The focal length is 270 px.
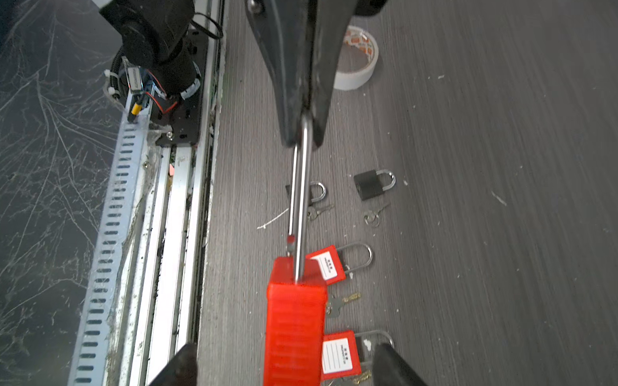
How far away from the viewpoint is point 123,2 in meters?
0.26

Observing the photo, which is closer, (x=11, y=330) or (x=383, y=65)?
(x=11, y=330)

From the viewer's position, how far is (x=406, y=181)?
366mm

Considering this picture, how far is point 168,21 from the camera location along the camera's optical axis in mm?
289

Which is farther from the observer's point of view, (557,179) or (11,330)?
(557,179)

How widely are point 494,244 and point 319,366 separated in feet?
1.11

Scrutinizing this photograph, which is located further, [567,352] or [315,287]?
[567,352]

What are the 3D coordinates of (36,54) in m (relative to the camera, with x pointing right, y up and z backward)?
(-0.448, 0.214, -0.412)

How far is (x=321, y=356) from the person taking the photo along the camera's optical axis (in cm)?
8.6

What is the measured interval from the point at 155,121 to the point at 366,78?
1.027 feet

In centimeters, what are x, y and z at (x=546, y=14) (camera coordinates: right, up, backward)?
(38.1, 27.0, -47.6)

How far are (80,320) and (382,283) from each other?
1.162 feet

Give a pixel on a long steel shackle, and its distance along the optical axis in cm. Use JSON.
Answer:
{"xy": [300, 195], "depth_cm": 9.9}

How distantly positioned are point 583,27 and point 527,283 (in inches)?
16.10

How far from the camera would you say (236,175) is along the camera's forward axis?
360 mm

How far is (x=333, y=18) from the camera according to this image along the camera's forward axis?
93 mm

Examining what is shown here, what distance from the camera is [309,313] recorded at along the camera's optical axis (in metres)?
0.09

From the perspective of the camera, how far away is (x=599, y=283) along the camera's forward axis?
33.2 centimetres
